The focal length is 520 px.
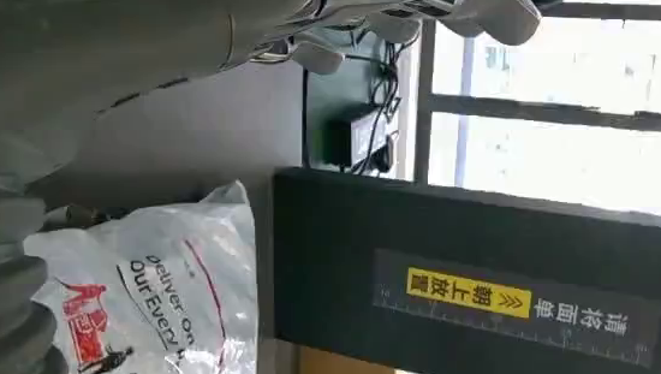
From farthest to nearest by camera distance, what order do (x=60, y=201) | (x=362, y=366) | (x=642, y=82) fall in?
(x=642, y=82) > (x=362, y=366) > (x=60, y=201)

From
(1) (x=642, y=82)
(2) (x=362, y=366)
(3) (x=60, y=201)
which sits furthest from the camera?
(1) (x=642, y=82)

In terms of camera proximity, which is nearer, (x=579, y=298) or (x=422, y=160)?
(x=579, y=298)

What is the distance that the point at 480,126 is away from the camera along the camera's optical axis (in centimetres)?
208.3

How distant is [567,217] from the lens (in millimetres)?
299

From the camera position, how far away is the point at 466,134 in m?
2.118

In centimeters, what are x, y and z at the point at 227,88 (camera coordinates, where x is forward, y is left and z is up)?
(33.7, 6.3, 6.3)

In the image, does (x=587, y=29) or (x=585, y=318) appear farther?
(x=587, y=29)

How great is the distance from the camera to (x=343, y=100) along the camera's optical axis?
1.716 feet

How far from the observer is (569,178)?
75.63 inches

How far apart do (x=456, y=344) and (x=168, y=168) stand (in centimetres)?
22.0

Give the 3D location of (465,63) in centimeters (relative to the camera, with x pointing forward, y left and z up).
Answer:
(207.5, -56.3, 51.6)

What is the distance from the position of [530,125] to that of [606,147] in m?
0.301

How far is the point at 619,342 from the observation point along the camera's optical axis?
295 millimetres

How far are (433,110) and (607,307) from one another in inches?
76.50

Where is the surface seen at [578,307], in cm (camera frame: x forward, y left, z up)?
(30.5, -15.5, -7.6)

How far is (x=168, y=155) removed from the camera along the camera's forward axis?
0.301 m

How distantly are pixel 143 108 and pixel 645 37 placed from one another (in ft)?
6.350

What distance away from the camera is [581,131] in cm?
187.0

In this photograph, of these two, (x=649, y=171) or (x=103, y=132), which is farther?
(x=649, y=171)

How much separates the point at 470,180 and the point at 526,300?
6.179 ft

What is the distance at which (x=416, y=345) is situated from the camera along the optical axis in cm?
36.9

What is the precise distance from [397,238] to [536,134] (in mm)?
1801
